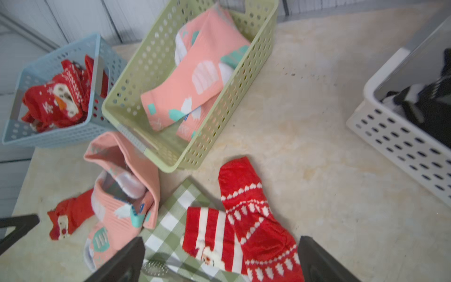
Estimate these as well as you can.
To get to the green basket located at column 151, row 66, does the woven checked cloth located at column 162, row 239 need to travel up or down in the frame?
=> up
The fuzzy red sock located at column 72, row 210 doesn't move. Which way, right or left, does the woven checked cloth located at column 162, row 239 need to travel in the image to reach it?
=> left
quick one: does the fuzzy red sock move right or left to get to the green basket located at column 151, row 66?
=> right
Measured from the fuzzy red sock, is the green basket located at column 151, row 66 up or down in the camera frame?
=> up
